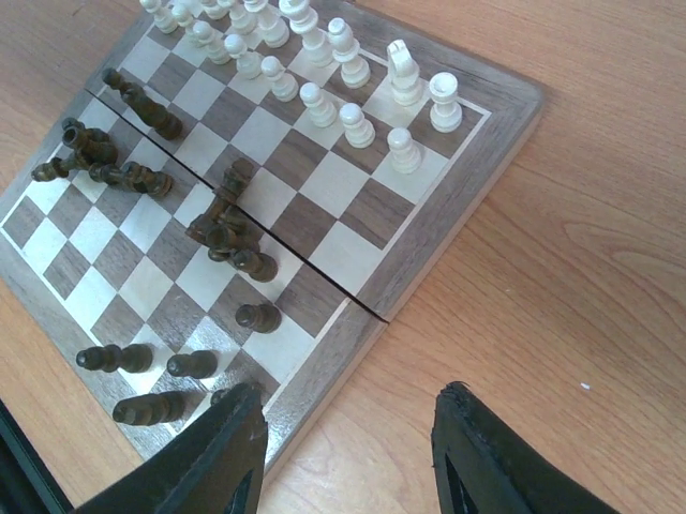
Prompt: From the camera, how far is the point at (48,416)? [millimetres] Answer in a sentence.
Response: The point at (48,416) sits 287mm from the camera.

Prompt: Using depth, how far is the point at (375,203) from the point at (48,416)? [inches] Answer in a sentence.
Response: From the point at (375,203) to the point at (48,416) it is 10.5in.

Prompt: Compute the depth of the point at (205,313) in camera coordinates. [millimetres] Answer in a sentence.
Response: The camera sees the point at (205,313) at a depth of 241mm.

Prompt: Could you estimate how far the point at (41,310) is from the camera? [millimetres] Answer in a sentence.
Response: The point at (41,310) has a depth from the camera of 279mm.

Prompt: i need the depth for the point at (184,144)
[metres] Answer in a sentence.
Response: From the viewpoint of this photo, the point at (184,144) is 0.273m away.

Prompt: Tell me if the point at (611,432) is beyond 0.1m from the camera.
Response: yep

